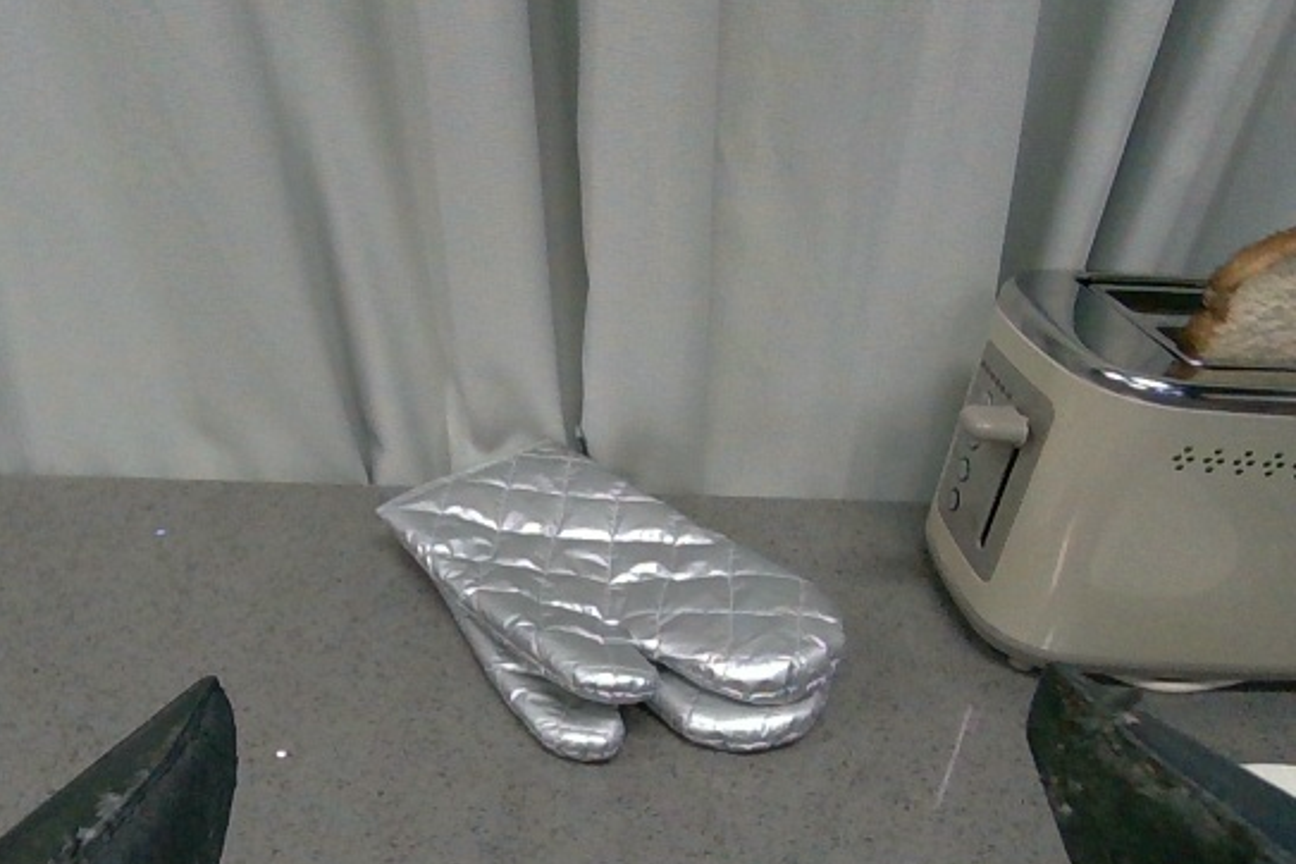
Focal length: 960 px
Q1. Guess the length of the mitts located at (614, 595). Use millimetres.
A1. 281 millimetres

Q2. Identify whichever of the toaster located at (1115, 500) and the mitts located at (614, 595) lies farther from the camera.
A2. The mitts

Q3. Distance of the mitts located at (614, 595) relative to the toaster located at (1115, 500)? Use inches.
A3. 10.0 inches

